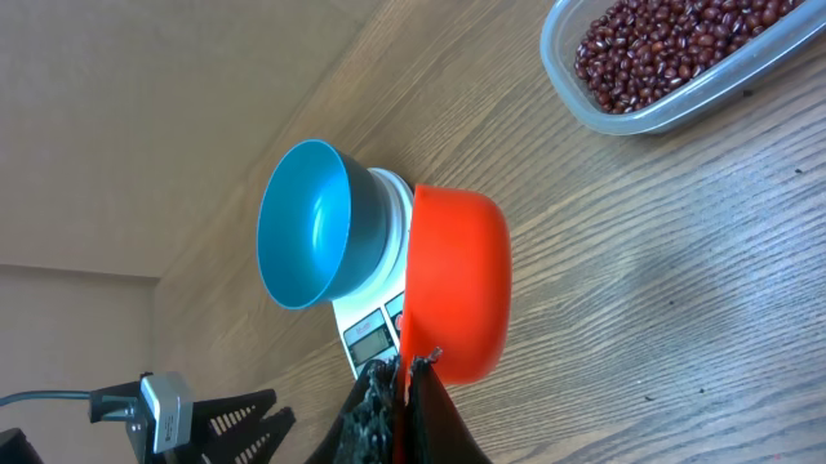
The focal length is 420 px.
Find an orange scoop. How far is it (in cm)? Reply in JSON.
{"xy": [457, 284], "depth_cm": 10.6}
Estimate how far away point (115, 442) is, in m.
0.83
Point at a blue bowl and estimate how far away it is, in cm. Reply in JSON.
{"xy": [323, 217], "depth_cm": 48.1}
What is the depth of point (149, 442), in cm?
28.4
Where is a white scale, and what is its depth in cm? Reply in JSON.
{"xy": [368, 309], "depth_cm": 43.9}
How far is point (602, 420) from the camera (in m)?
0.29
